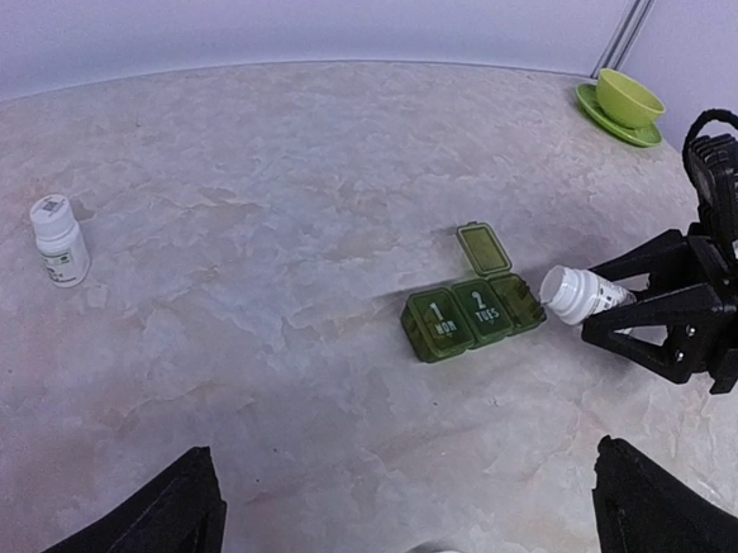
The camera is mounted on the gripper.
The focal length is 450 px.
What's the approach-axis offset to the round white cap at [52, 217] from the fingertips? 118 mm
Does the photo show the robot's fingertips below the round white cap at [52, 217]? yes
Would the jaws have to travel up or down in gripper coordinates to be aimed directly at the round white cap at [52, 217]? up
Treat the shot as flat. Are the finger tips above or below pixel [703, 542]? above
